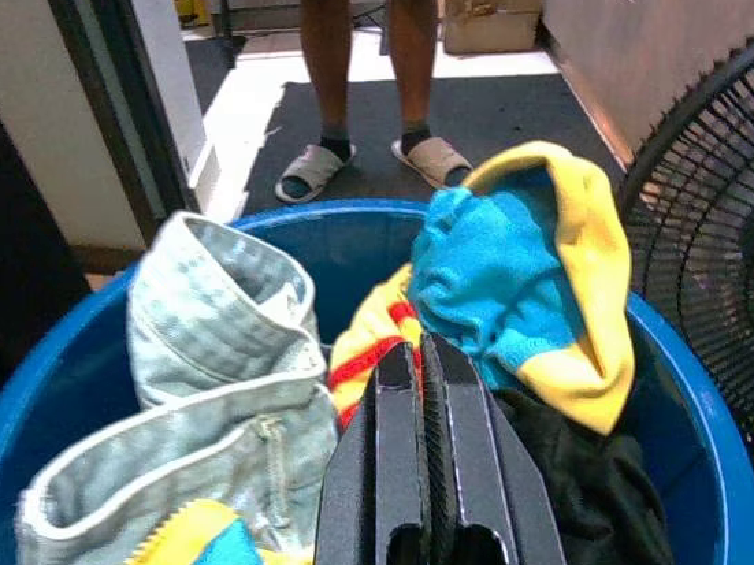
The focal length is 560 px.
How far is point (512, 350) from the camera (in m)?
0.29
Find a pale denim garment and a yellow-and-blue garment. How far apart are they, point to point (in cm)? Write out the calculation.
Pale denim garment: at (222, 315), depth: about 26.1 cm
Yellow-and-blue garment: at (523, 264), depth: about 29.9 cm
Gap in the image plane: about 15.5 cm
Depth gap = 29.9 - 26.1 = 3.8 cm
Straight-line distance = sqrt(gap in the image plane^2 + depth gap^2) = sqrt(15.5^2 + 3.8^2) = 16.0 cm
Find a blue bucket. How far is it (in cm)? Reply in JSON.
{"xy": [70, 390], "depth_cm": 27.4}
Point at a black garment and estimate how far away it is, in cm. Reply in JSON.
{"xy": [608, 508], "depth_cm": 22.3}
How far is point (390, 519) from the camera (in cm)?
6.9
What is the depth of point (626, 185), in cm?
40.3
